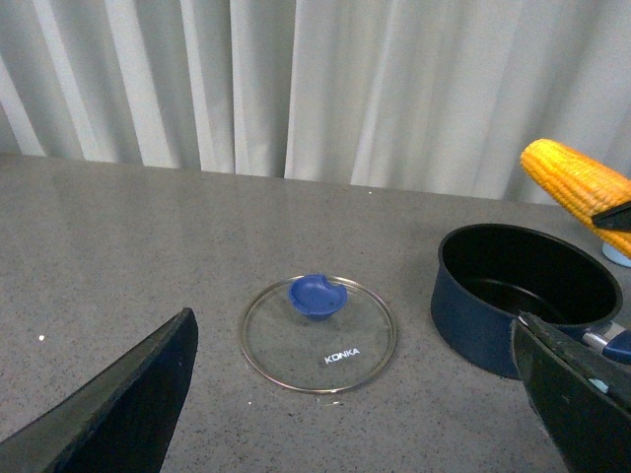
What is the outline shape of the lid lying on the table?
The lid has a round outline.
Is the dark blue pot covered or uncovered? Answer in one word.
Uncovered
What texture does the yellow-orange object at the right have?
Bumpy, in rows like corn kernels
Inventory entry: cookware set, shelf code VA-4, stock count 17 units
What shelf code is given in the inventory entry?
The shelf code is VA-4.
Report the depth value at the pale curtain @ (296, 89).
Close to 654 millimeters.
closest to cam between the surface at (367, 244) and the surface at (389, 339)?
Pretty sure it's the surface at (389, 339).
